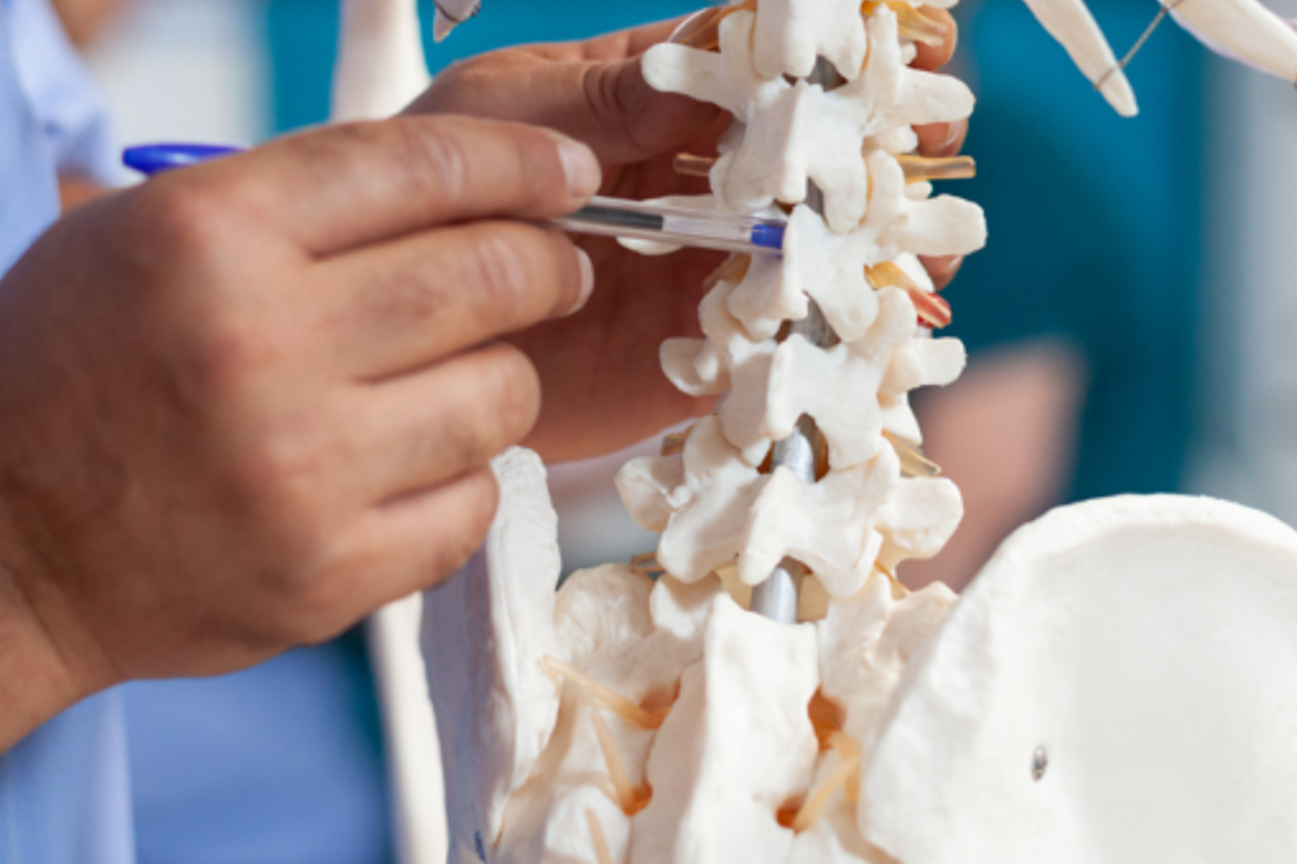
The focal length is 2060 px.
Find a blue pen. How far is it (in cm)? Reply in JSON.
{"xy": [572, 223], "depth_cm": 44.5}
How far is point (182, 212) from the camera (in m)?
0.39
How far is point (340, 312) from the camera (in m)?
0.40
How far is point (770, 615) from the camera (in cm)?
46.6
